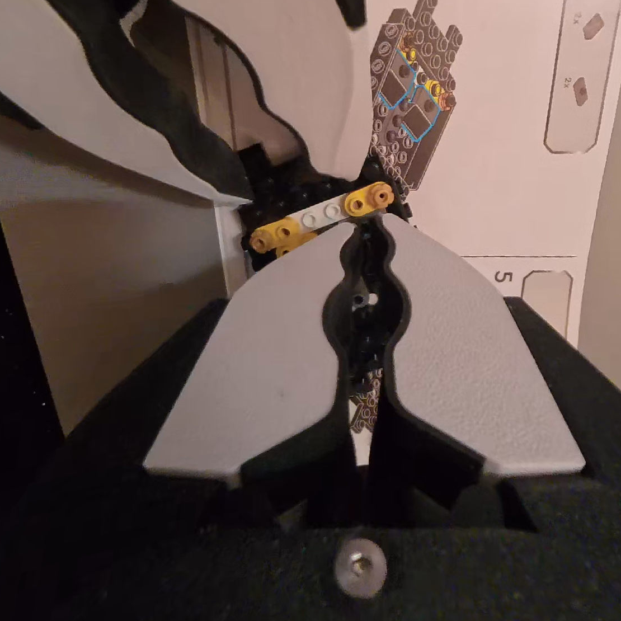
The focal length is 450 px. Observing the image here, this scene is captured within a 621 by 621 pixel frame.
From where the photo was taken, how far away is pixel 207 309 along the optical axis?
97mm

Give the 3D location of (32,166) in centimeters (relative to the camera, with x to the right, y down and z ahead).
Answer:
(-8.8, -4.8, 15.4)

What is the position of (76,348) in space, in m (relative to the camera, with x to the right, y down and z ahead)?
(-0.085, 0.012, 0.185)

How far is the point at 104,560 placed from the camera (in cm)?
6.2

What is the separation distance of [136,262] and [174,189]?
31 millimetres

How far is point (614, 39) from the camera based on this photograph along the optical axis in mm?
114

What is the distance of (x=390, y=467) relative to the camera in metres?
0.19

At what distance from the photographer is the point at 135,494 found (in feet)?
0.22

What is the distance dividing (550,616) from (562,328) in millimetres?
134

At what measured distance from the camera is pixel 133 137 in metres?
0.11

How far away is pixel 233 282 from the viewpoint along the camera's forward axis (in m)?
0.17

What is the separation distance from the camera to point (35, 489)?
7.1 cm

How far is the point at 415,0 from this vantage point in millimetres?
117

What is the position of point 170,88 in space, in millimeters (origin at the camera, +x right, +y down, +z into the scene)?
(-33, -55, 110)
